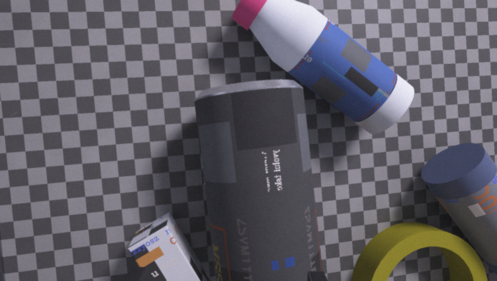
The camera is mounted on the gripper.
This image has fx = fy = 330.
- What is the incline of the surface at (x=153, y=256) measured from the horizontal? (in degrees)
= 0
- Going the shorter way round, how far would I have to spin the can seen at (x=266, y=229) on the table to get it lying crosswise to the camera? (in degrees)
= 83
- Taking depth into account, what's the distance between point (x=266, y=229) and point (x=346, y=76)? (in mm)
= 106
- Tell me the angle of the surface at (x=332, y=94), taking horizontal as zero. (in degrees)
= 67
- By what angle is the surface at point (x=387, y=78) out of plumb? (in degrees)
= 70
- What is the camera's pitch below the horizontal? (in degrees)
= 80
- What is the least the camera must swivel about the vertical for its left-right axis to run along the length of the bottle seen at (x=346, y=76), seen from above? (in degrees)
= 34
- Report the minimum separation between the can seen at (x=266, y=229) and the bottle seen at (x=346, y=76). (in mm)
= 10
